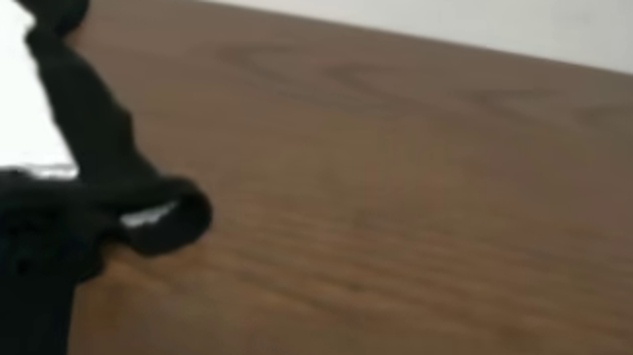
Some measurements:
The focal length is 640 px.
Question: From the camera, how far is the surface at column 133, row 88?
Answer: That's 0.424 metres.

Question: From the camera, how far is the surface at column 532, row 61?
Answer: That's 0.604 metres.

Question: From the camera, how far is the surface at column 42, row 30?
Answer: That's 0.422 metres.

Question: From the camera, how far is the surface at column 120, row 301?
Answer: That's 0.276 metres.

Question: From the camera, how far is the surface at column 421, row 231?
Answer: That's 0.368 metres.

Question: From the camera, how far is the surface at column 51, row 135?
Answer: That's 0.324 metres.

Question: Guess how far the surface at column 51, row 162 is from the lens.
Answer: Maybe 0.308 metres.

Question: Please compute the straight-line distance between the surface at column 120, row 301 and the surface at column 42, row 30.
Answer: Estimated: 0.238 metres.

